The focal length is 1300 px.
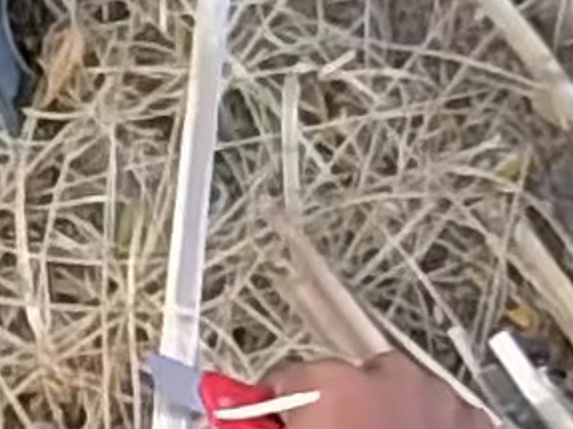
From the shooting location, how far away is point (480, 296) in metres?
0.97

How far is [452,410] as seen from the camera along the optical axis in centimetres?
45.5

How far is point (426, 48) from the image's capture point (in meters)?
1.04

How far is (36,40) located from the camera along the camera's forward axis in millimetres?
1023

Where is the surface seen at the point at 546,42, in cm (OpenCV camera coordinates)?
(19.5, -12.9, 100.6)

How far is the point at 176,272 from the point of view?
467 millimetres

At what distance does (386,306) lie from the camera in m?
0.95

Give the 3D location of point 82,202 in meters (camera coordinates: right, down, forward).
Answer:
(-0.149, -0.009, 0.938)

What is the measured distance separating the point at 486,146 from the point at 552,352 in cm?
17.4

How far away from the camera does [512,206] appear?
0.99 metres

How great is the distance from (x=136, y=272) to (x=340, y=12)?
0.28 m

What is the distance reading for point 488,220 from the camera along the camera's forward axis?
3.235 feet

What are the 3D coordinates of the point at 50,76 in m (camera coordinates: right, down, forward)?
(-0.179, -0.105, 0.978)

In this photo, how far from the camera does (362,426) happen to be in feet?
1.45
